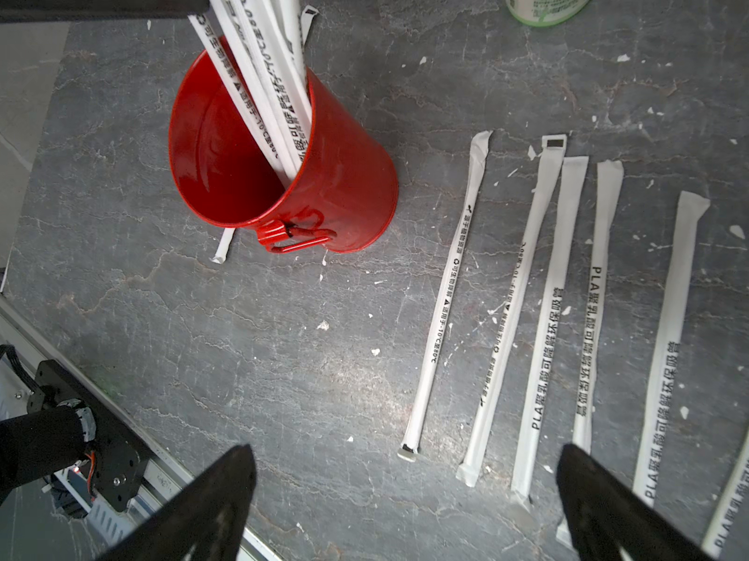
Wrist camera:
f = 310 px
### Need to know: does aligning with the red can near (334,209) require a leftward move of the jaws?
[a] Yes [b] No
a

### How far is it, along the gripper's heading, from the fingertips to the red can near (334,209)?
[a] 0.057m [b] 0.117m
b

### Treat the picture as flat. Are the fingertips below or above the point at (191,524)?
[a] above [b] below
a

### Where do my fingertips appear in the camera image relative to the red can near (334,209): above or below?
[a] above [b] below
b

